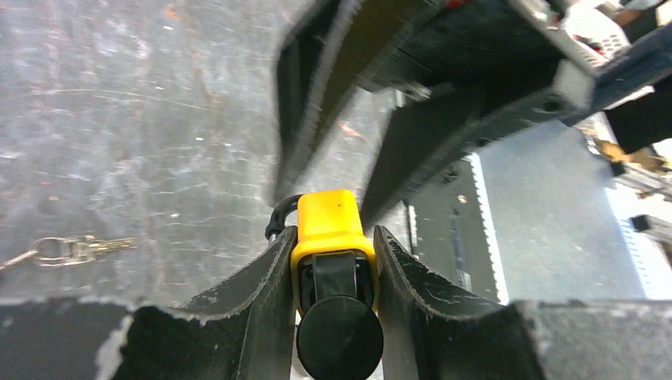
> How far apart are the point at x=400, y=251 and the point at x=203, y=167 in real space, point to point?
0.226 m
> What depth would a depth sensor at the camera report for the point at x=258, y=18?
0.388 m
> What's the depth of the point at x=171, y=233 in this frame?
0.255 m
